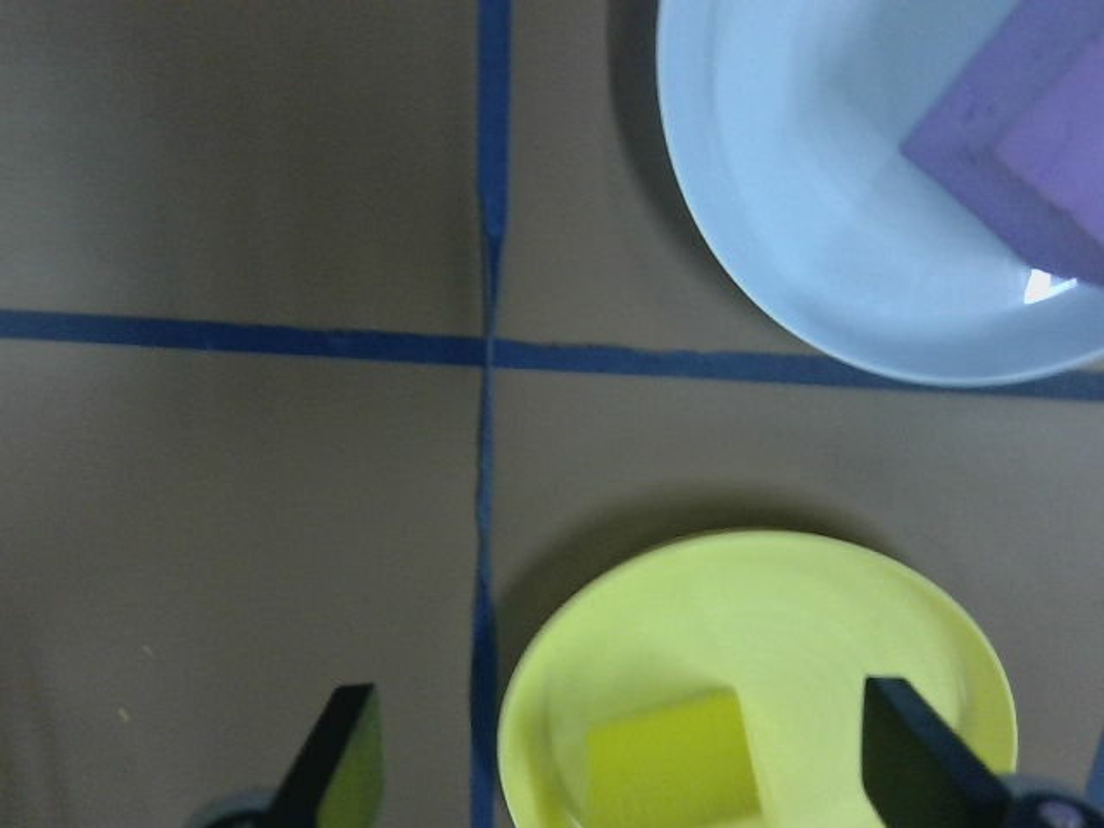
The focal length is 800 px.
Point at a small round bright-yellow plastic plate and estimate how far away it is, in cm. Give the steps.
Position in the image: (863, 623)
Opposite edges: (511, 679), (1006, 679)
Size in the image = 1006 − 511 = 495 px
True size ≈ 17.5 cm
Depth = focal length × true size / size in the image = 800 × 17.5 / 495 = 28.3 cm
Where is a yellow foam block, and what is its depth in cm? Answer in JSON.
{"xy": [675, 756], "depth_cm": 28.8}
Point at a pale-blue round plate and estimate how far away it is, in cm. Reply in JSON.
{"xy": [811, 226], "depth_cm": 24.8}
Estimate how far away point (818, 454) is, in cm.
27.5
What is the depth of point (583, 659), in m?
0.296
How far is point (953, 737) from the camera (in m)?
0.123
